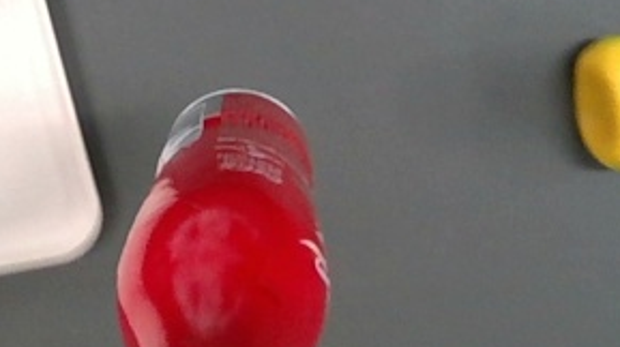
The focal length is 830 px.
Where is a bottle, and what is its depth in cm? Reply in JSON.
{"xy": [222, 266], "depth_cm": 17.3}
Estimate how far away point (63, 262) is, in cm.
52.6
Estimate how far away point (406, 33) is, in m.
0.49
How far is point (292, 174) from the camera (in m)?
0.22
